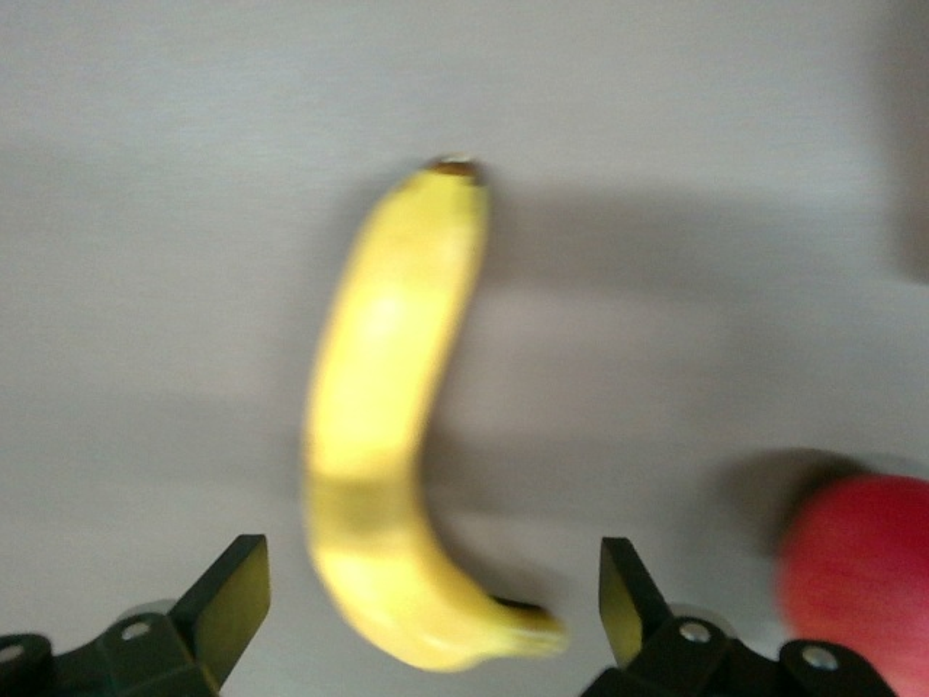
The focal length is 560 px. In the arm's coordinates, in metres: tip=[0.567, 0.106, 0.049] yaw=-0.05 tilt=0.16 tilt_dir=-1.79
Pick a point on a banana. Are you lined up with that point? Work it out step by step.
Banana: at (395, 587)
Going straight down, the gripper lands at: (446, 478)
Error right in the image ~ -0.016 m
Error up in the image ~ -0.023 m
Image right, in the arm's axes = (cos(yaw), sin(yaw)) = (cos(-0.05), sin(-0.05)) = (0.999, -0.050)
Image up, in the arm's axes = (-sin(yaw), cos(yaw)) = (0.050, 0.999)
Move = error right * image right + error up * image up = -0.016 * (0.999, -0.050) + (-0.023) * (0.050, 0.999) = (-0.017, -0.022) m
Target = tip + move = (0.567, 0.106) + (-0.017, -0.022) = (0.550, 0.084) m
Length of the move = sqrt((-0.017)**2 + (-0.022)**2) = 0.028 m
Lined up (within 0.02 m)? 0.028 >= 0.02, so no
